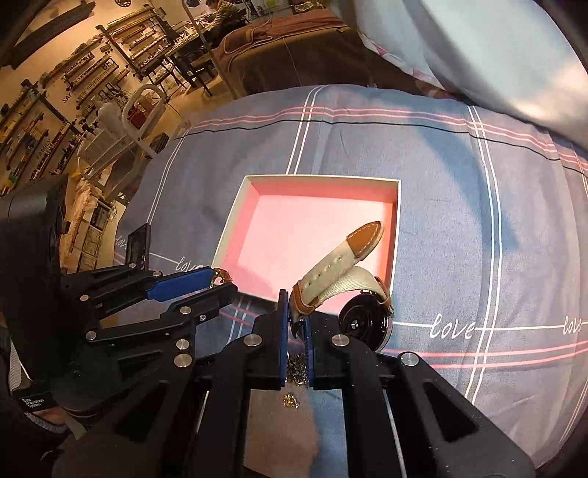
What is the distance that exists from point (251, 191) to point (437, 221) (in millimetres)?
250

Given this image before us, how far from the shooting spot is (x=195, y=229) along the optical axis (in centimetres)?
35.3

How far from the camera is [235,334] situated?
0.865ft

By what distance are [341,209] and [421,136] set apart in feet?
0.572

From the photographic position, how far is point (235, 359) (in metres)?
0.070

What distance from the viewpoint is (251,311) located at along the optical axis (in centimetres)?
26.9

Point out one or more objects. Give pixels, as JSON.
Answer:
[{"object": "silver chain", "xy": [298, 368]}, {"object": "watch", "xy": [342, 265]}]

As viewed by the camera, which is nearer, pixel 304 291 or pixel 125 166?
pixel 304 291

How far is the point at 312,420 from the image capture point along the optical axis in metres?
0.192

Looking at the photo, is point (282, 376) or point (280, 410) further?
point (280, 410)

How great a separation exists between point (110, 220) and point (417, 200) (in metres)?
2.669

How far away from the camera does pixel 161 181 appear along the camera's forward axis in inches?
17.11

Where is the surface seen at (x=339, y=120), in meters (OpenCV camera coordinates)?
(0.077, -0.197, 0.337)

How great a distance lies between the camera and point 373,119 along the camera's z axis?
31.2cm

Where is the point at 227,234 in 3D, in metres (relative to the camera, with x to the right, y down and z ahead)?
(-0.082, -0.004, 0.274)

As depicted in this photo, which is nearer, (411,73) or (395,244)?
(395,244)

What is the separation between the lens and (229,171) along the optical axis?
1.219 ft

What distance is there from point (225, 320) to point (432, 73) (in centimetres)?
63.1
